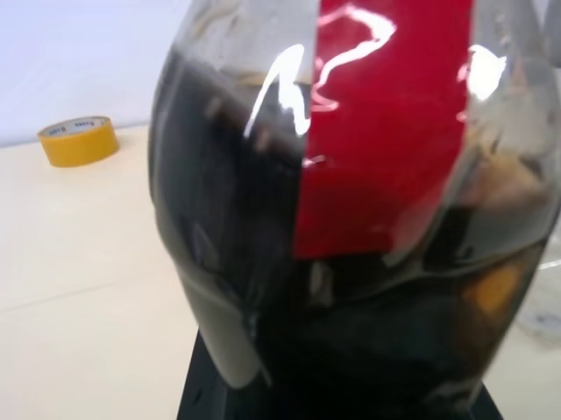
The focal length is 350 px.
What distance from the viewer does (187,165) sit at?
0.473 ft

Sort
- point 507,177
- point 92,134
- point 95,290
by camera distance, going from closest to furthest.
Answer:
point 507,177 → point 95,290 → point 92,134

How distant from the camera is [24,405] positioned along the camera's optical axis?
6.24 inches

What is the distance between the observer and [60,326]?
0.652 ft

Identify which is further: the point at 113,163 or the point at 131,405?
the point at 113,163

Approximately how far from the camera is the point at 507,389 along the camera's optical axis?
0.15m

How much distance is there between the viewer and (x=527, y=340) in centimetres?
16.7

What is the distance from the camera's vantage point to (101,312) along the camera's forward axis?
20.6cm

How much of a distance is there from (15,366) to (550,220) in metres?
0.26

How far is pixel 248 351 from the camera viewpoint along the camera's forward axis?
0.08m

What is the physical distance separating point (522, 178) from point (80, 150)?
44.0 centimetres

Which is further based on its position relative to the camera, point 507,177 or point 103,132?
point 103,132

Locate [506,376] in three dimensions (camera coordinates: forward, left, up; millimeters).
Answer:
(153, -101, -73)

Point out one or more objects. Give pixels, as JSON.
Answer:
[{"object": "drink", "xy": [219, 219]}]

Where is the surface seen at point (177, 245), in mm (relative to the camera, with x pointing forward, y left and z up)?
(132, 39, -12)

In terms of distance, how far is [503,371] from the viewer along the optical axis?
0.509ft

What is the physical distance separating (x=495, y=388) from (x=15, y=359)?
236 mm

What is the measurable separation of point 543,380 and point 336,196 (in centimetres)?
12.6
